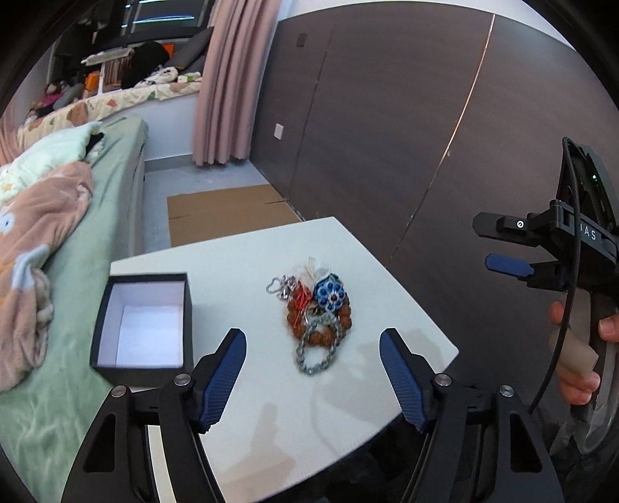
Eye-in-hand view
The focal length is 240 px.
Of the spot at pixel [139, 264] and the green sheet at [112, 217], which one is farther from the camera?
I think the green sheet at [112, 217].
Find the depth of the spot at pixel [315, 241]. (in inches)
Depth: 16.6 in.
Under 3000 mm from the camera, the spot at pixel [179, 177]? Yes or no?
yes
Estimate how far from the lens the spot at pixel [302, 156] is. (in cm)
I'd say 111.9 cm.
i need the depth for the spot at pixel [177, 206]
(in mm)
The camera is 1117 mm from the spot at pixel [177, 206].
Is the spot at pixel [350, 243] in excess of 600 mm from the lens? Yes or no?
no
